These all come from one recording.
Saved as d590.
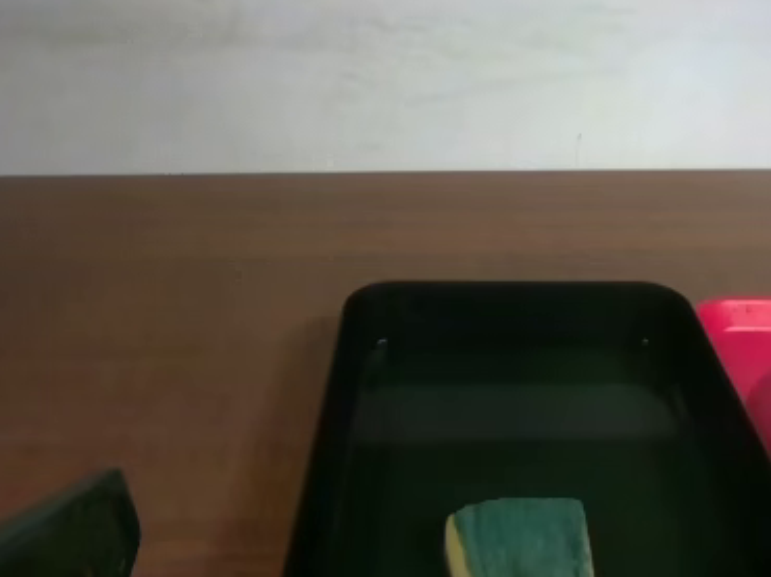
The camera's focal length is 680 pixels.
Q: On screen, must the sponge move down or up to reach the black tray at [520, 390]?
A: Up.
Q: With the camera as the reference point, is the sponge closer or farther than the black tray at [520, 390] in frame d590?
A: Closer.
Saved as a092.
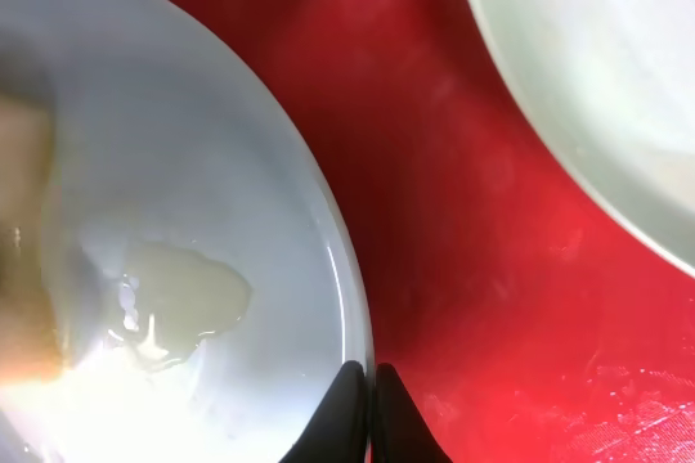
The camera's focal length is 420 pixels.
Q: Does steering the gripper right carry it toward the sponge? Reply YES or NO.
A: NO.
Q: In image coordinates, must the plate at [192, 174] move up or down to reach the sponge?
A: Down.
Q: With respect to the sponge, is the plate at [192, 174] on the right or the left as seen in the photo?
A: Right.
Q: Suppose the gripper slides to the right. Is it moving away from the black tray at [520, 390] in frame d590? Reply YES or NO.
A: NO.
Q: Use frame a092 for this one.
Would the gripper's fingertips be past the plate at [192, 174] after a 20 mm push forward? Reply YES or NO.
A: NO.
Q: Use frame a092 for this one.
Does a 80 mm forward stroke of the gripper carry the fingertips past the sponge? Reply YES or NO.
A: YES.
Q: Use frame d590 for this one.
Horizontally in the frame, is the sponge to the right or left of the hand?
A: Right.
